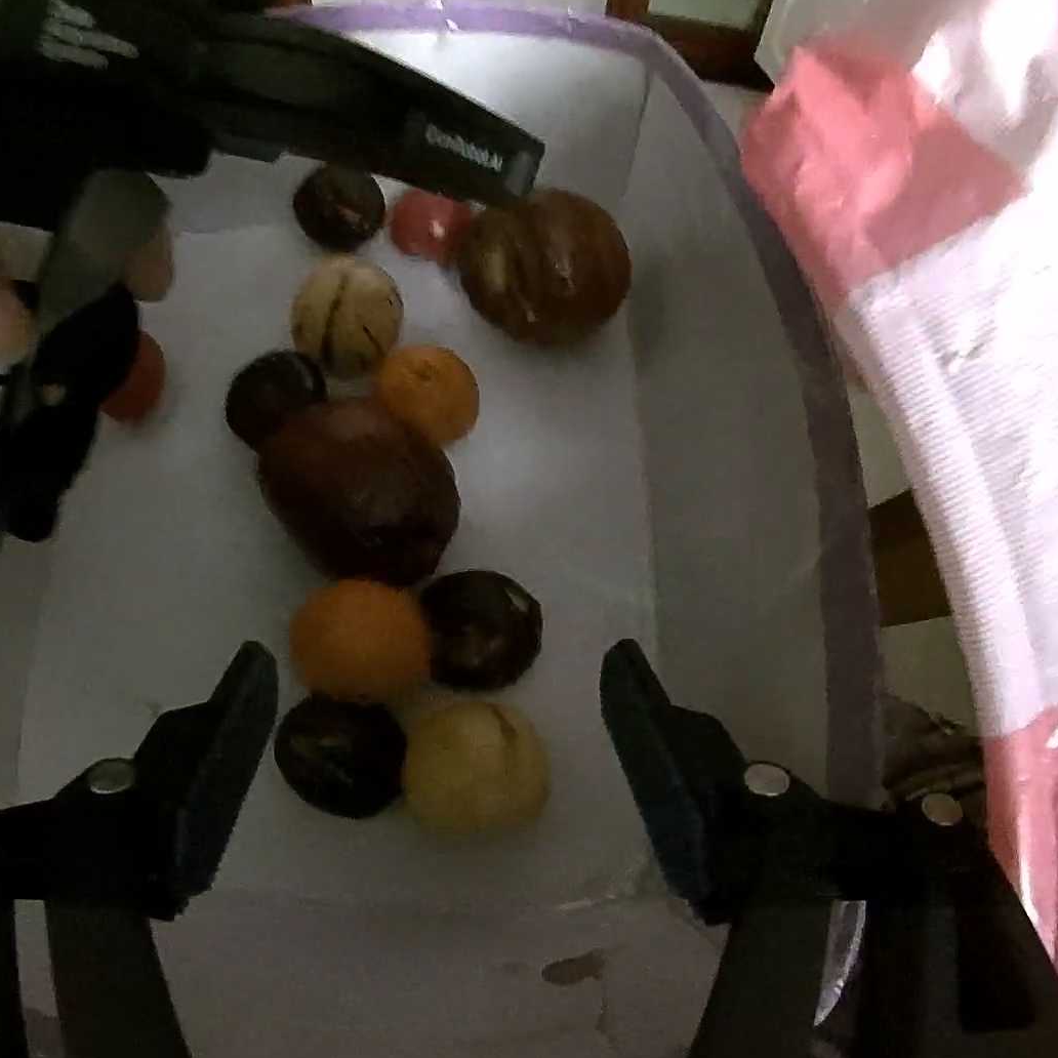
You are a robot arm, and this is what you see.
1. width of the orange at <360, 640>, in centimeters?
About 4.4 cm
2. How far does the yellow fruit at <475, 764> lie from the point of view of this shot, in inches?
About 6.7 in
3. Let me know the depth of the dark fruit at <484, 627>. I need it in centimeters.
About 19.6 cm
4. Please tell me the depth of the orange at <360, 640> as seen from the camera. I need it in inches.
About 7.1 in
